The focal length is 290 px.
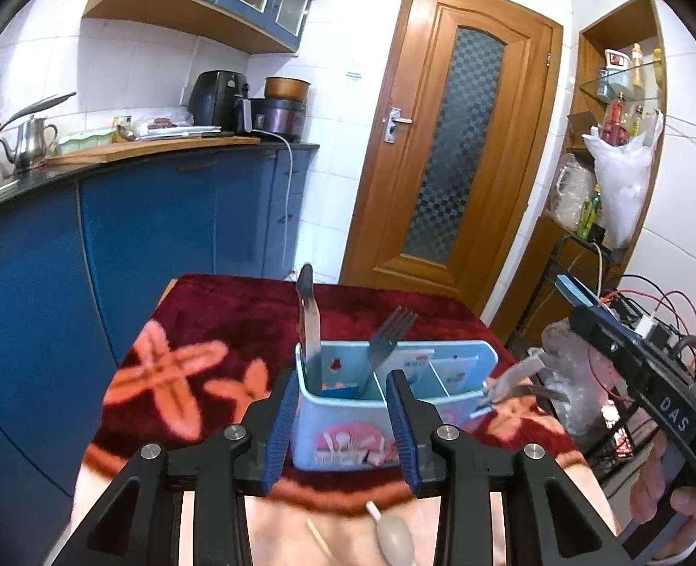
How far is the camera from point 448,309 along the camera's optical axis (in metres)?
0.532

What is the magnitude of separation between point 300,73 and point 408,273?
125.2 cm

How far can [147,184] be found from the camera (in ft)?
1.737

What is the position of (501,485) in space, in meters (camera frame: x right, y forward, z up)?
(0.044, 0.059, -0.056)

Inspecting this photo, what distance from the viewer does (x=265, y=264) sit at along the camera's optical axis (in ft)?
4.383

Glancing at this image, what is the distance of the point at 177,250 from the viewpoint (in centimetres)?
71.6

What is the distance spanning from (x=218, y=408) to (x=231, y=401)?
1.6cm

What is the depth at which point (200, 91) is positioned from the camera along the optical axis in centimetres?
84.9

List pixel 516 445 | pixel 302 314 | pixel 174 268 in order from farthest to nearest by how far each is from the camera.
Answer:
pixel 174 268
pixel 516 445
pixel 302 314

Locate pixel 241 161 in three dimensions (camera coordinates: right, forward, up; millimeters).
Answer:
(-354, 876, 411)

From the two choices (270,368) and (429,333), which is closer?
(270,368)

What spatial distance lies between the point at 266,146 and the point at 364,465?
1039 mm

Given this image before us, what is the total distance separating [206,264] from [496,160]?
1.345m

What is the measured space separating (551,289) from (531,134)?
876mm

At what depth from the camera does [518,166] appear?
119.1 centimetres

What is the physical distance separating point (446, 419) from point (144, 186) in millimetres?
711

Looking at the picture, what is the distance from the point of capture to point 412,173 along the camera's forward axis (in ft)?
4.289

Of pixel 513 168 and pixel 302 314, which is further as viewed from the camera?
pixel 513 168

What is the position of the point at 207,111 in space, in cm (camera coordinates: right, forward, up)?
(-52.4, 87.5, 66.1)

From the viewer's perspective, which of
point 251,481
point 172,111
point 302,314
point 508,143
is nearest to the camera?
point 251,481

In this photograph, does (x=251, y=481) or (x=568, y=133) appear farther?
(x=568, y=133)

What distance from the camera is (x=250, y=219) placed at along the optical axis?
3.539ft

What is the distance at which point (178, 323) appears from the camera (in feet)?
1.112
